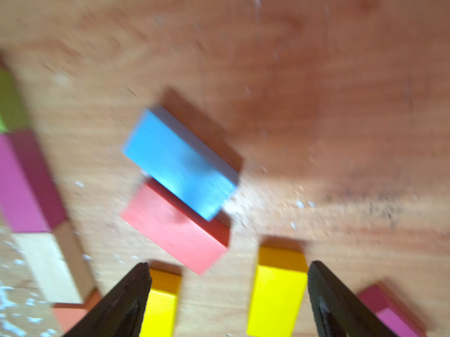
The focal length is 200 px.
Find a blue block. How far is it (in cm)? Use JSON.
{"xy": [163, 147], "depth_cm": 10.1}
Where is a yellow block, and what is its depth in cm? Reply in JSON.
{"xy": [280, 284], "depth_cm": 12.2}
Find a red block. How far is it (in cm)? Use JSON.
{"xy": [195, 240], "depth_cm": 11.7}
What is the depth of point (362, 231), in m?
0.12
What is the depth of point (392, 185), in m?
0.11
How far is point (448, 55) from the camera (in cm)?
8.9
